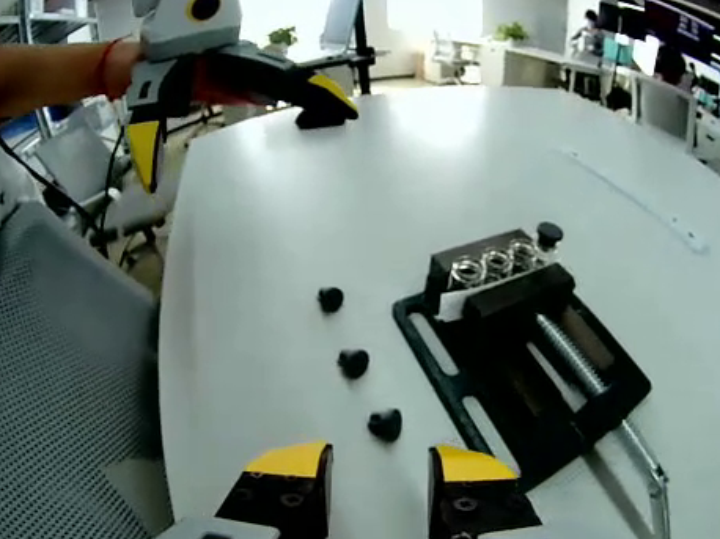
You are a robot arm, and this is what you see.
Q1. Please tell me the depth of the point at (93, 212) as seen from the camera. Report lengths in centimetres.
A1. About 106.8 centimetres from the camera.

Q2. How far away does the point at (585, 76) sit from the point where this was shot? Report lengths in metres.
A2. The camera is 2.671 metres from the point at (585, 76).

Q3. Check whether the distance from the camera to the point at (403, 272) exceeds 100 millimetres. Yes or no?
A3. Yes

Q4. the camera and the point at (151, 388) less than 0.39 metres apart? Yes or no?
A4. Yes

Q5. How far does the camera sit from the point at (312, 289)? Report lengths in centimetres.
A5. Roughly 25.7 centimetres from the viewpoint.

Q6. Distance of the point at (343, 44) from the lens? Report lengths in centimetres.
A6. It's roughly 70.7 centimetres from the lens.

